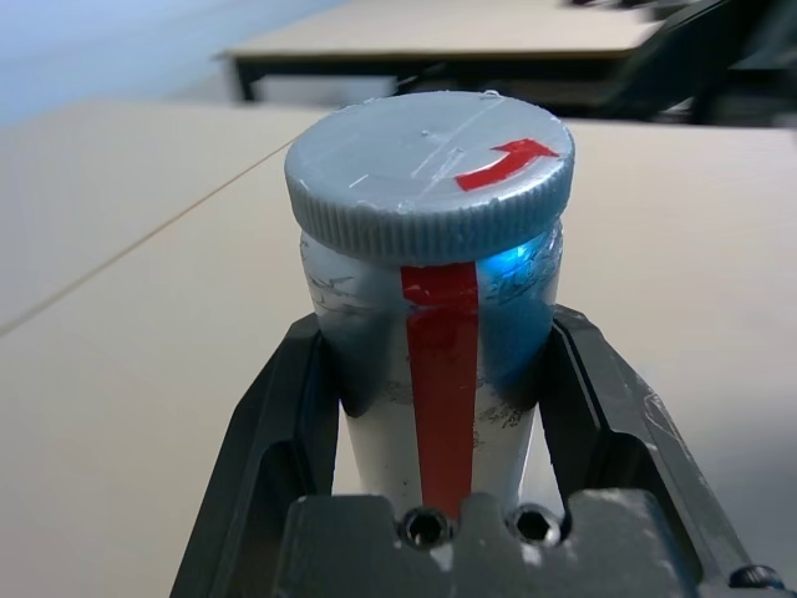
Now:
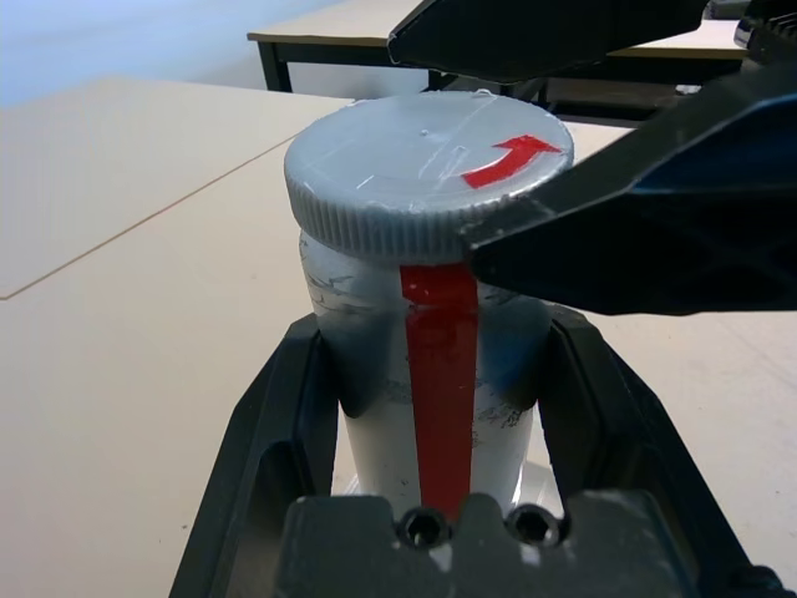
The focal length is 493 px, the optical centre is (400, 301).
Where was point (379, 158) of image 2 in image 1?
moved
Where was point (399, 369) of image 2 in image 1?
on the gripper
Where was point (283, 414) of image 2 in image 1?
on the gripper
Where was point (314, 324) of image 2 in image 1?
on the gripper
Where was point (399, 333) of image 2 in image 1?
on the gripper
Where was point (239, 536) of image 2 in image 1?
on the gripper
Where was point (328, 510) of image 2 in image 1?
on the gripper
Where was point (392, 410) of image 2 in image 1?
on the gripper
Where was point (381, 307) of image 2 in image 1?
on the gripper
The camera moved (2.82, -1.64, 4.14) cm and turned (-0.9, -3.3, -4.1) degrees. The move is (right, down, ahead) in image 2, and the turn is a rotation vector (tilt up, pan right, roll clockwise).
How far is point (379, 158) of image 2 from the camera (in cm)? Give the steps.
Same point in image 1: it moved, so can't triangulate
Depth by eye ≈ 7.9 cm
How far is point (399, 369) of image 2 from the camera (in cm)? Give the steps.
Same point in image 1: it moves with the camera, so can't triangulate
Depth by eye ≈ 8.8 cm
